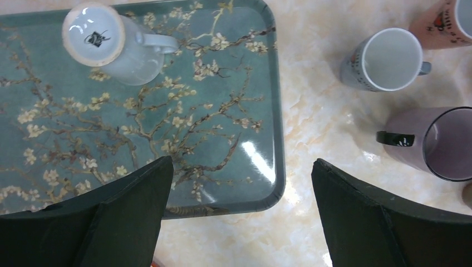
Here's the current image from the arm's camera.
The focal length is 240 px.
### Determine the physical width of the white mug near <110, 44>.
6.5cm.

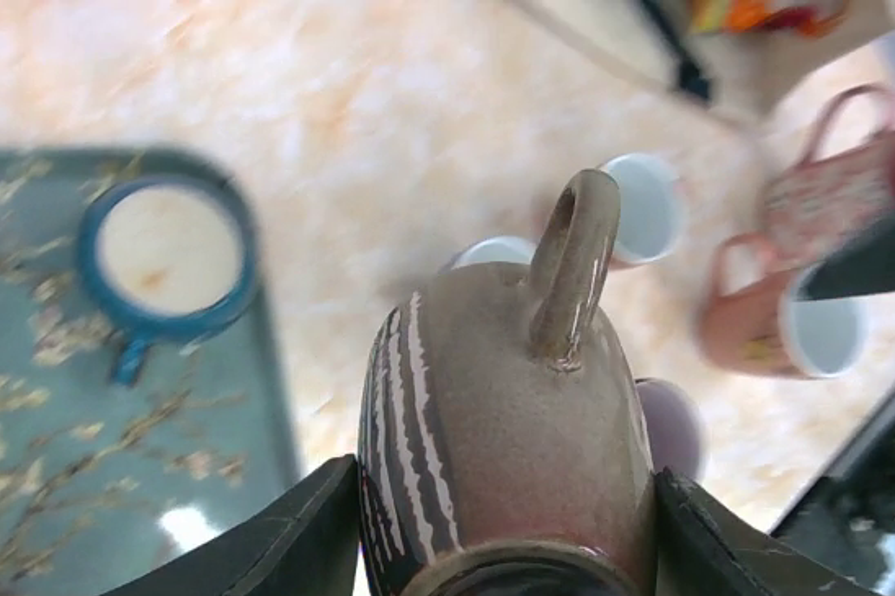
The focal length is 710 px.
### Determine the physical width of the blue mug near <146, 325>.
7.8cm.

